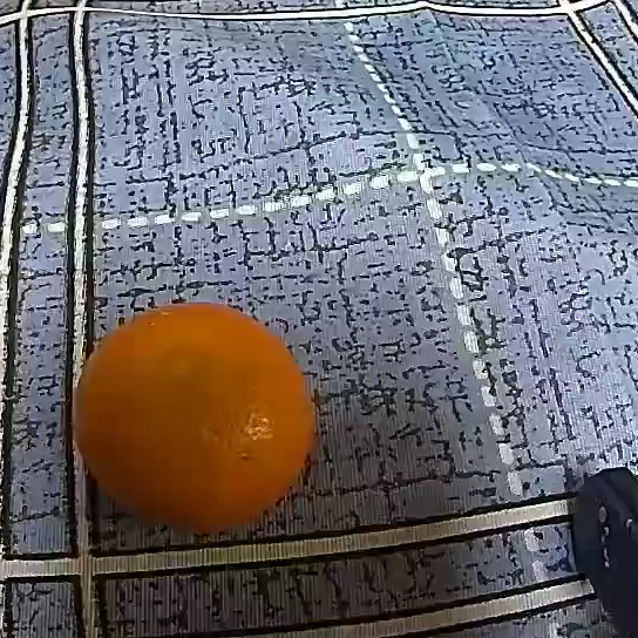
<question>Before the grasp: does the orange at pixel x=190, y=399 fit within a 0.7 in grip aperture?</question>
<answer>no</answer>
